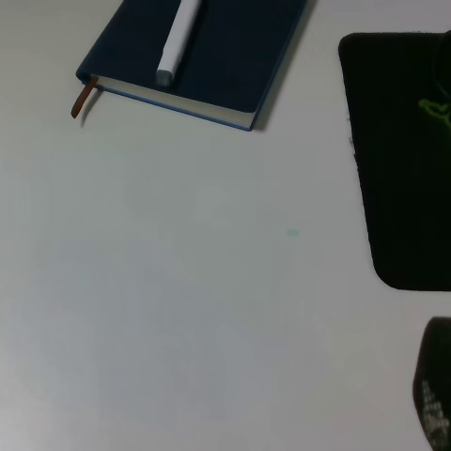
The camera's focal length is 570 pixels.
How far does the camera sit from the ribbon bookmark at pixel (82, 99)?

About 18.2in.

Which way is the ribbon bookmark at pixel (82, 99) from the gripper, left or right?

Left.

